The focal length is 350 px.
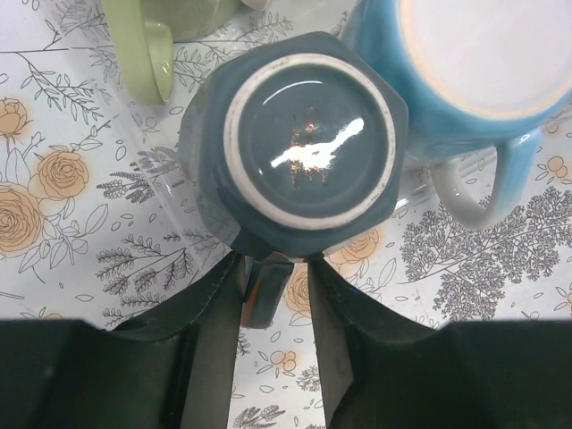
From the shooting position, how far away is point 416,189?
22.0 centimetres

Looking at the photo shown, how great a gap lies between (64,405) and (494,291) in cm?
26.4

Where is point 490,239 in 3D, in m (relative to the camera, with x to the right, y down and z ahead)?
(0.140, 0.015, 0.230)

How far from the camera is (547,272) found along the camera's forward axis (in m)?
0.238

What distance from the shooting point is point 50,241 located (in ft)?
0.655

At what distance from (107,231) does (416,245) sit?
18.9cm

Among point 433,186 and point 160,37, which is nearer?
point 160,37

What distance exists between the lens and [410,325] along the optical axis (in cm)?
7.5

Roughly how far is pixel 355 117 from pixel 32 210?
0.191 meters

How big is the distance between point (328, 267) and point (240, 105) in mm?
62

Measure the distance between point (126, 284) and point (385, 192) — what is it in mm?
170

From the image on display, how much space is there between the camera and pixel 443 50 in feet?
0.373

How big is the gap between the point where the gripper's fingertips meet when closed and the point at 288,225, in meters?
0.059

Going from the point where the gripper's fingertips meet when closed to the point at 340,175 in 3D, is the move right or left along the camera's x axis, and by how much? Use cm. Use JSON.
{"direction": "right", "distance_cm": 1.8}

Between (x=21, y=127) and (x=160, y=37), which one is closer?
(x=160, y=37)

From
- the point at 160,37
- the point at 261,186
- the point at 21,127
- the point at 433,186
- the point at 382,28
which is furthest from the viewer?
the point at 433,186

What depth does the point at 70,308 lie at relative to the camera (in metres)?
0.206

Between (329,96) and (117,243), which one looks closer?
(329,96)

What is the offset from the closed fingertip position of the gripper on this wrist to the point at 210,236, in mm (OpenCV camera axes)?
(-39, -7, 59)

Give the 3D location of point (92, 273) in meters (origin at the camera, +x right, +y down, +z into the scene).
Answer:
(-0.110, 0.033, 0.205)

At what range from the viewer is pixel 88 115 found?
0.193m

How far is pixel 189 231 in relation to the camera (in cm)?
20.8

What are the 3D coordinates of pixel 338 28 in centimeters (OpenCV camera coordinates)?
(3.4, -11.0, 20.1)

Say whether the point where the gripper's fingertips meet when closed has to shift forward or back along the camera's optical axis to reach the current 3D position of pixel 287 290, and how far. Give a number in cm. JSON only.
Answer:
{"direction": "forward", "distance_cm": 7.0}

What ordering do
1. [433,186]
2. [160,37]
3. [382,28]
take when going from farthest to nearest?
[433,186]
[160,37]
[382,28]

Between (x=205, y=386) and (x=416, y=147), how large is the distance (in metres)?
0.119

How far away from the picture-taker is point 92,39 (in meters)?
0.188
